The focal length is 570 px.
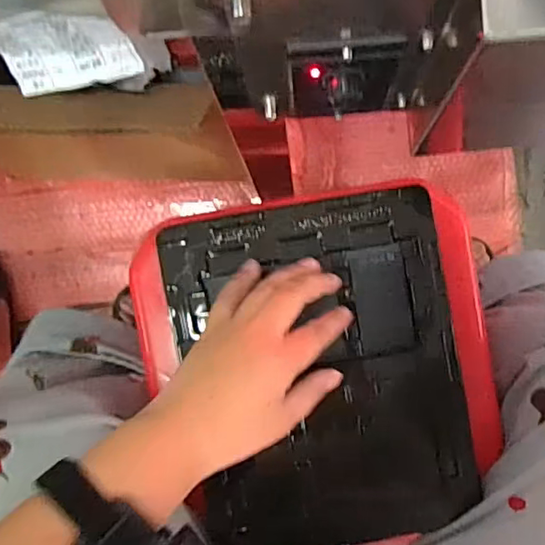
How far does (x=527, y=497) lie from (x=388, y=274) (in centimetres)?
20.3

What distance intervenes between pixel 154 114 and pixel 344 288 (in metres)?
0.444

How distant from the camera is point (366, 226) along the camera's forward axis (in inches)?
18.05

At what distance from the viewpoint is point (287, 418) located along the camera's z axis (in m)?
0.348

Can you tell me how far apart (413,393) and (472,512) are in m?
0.104

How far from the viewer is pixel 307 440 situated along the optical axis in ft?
1.492

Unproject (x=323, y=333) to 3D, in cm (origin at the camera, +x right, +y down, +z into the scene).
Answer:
(3.4, 3.9, 36.4)

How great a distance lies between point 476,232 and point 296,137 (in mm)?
355

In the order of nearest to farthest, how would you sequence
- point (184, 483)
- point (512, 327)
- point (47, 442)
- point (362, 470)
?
point (184, 483), point (47, 442), point (362, 470), point (512, 327)

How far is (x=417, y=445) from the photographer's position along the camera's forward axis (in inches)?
17.43

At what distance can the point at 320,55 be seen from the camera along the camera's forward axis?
29.6 centimetres

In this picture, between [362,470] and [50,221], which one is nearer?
[362,470]

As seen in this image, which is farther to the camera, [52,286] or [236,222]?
[52,286]

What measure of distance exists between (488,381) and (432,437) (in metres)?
0.086

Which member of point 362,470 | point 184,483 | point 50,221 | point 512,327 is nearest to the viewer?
point 184,483

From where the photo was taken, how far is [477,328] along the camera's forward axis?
1.617 ft

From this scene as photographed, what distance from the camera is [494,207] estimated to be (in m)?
0.984

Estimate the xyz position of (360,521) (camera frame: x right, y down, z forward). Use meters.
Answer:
(0.071, 0.200, 0.440)

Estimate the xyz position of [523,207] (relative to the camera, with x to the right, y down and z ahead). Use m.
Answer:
(0.443, -0.115, 0.985)

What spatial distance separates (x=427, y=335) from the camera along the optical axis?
44.9cm

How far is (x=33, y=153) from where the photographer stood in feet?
3.096

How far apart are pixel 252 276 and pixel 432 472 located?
0.705 feet

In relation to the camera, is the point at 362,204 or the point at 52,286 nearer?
the point at 362,204
